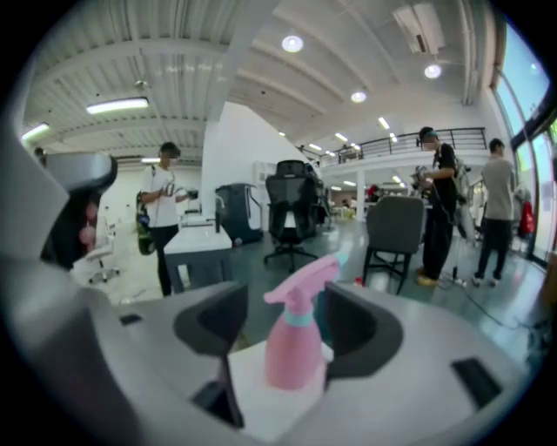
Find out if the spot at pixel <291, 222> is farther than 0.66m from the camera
Yes

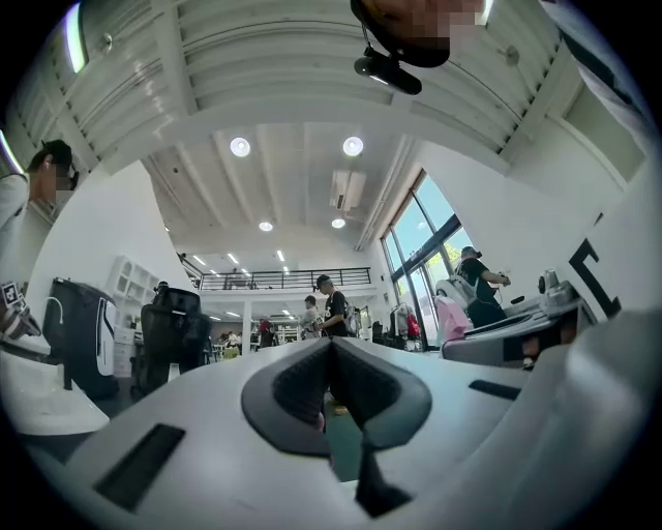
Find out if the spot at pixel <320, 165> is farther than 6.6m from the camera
No

